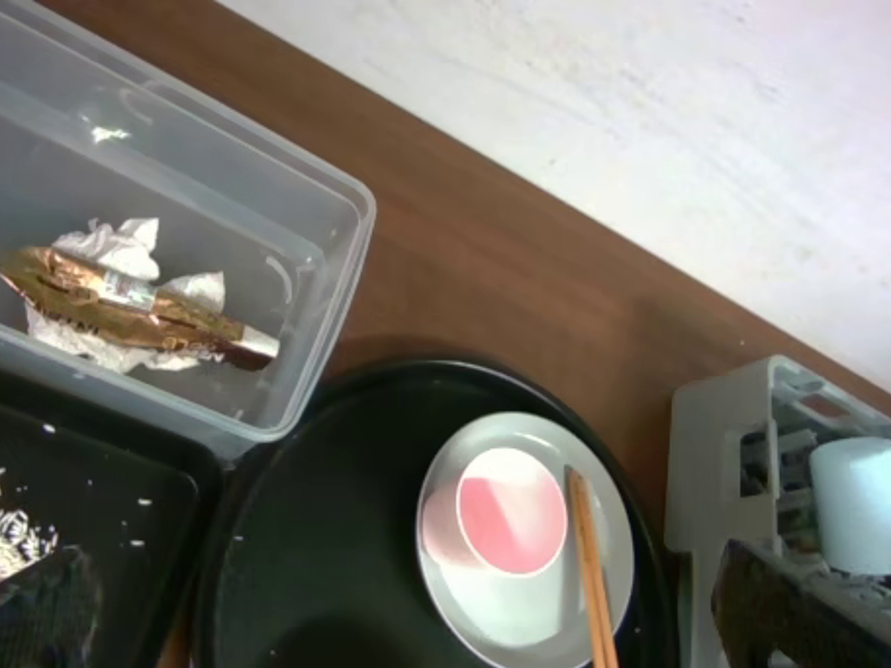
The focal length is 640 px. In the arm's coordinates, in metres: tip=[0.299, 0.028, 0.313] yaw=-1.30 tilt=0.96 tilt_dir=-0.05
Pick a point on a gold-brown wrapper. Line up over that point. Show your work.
Gold-brown wrapper: pixel (83, 294)
Spot straight below the gripper: (175, 629)
Gap right in the image ≈ -0.083 m
Gap up in the image ≈ 0.175 m
Image right, in the arm's axes = (cos(yaw), sin(yaw)) = (cos(-1.30), sin(-1.30)) = (0.267, -0.964)
Image up, in the arm's axes = (-sin(yaw), cos(yaw)) = (0.964, 0.267)
Move = gap right × image right + gap up × image up = -0.083 × (0.267, -0.964) + 0.175 × (0.964, 0.267) = (0.147, 0.127) m
Target = tip + move = (0.299, 0.028) + (0.147, 0.127) = (0.446, 0.155) m
Distance to move = √(0.147² + 0.127²) = 0.194 m
Lined up already (within 0.02 m)? 0.194 ≥ 0.02, so no
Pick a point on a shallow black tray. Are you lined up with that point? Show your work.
Shallow black tray: pixel (322, 629)
Spot straight below the gripper: (175, 629)
Gap right in the image ≈ 0.091 m
Gap up in the image ≈ 0.003 m
Image right, in the arm's axes = (cos(yaw), sin(yaw)) = (cos(-1.30), sin(-1.30)) = (0.267, -0.964)
Image up, in the arm's axes = (-sin(yaw), cos(yaw)) = (0.964, 0.267)
Move = gap right × image right + gap up × image up = 0.091 × (0.267, -0.964) + 0.003 × (0.964, 0.267) = (0.027, -0.087) m
Target = tip + move = (0.299, 0.028) + (0.027, -0.087) = (0.326, -0.059) m
Distance to move = √(0.027² + (-0.087)²) = 0.091 m
Lined up (within 0.02 m)? 0.091 ≥ 0.02, so no
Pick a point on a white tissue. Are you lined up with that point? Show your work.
White tissue: pixel (112, 247)
Spot straight below the gripper: (175, 629)
Gap right in the image ≈ -0.074 m
Gap up in the image ≈ 0.208 m
Image right, in the arm's axes = (cos(yaw), sin(yaw)) = (cos(-1.30), sin(-1.30)) = (0.267, -0.964)
Image up, in the arm's axes = (-sin(yaw), cos(yaw)) = (0.964, 0.267)
Move = gap right × image right + gap up × image up = -0.074 × (0.267, -0.964) + 0.208 × (0.964, 0.267) = (0.181, 0.127) m
Target = tip + move = (0.299, 0.028) + (0.181, 0.127) = (0.480, 0.155) m
Distance to move = √(0.181² + 0.127²) = 0.221 m
Lined up (within 0.02 m)? 0.221 ≥ 0.02, so no
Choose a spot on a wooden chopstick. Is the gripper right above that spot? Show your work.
Wooden chopstick: pixel (600, 614)
Spot straight below the gripper: (175, 629)
Gap right in the image ≈ 0.291 m
Gap up in the image ≈ 0.016 m
Image right, in the arm's axes = (cos(yaw), sin(yaw)) = (cos(-1.30), sin(-1.30)) = (0.267, -0.964)
Image up, in the arm's axes = (-sin(yaw), cos(yaw)) = (0.964, 0.267)
Move = gap right × image right + gap up × image up = 0.291 × (0.267, -0.964) + 0.016 × (0.964, 0.267) = (0.093, -0.276) m
Target = tip + move = (0.299, 0.028) + (0.093, -0.276) = (0.392, -0.248) m
Distance to move = √(0.093² + (-0.276)²) = 0.291 m
Lined up (within 0.02 m)? 0.291 ≥ 0.02, so no
